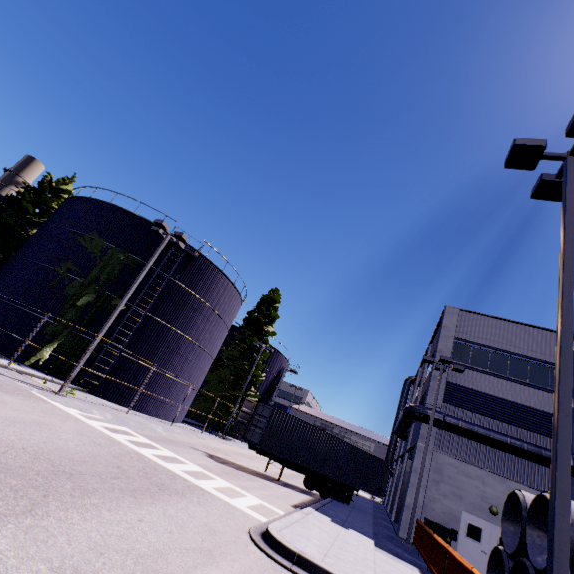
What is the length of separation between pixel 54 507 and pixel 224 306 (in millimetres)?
23541

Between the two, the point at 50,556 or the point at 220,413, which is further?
the point at 220,413

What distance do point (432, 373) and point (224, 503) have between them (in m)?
16.7

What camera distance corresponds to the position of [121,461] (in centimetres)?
950

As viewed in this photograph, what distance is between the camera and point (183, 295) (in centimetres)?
2495

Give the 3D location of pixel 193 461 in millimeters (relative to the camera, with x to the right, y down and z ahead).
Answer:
(-4142, 7766, 14312)

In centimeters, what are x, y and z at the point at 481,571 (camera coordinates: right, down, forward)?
(1019, 1491, 1648)

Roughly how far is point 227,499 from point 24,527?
7214 mm

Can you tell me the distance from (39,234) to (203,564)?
27.2 metres

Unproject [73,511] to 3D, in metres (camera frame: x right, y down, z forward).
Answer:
(-3.56, 3.75, 5.43)

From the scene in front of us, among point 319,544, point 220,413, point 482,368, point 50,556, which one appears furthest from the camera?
point 220,413

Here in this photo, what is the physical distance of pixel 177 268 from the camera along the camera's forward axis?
975 inches

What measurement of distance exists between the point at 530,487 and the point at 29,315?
31513 mm

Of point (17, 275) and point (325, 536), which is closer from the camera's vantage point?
point (325, 536)

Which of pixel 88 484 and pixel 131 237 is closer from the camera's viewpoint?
pixel 88 484

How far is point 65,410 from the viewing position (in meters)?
13.2

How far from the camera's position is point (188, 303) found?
25219mm

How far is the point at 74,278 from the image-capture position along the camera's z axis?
2198 centimetres

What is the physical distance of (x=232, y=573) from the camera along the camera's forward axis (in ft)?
18.6

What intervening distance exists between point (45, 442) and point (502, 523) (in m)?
14.6

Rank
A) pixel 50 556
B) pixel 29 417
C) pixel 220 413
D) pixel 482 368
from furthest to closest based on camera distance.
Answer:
pixel 220 413
pixel 482 368
pixel 29 417
pixel 50 556

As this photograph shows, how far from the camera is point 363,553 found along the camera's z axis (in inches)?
390

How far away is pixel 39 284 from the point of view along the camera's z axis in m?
21.7
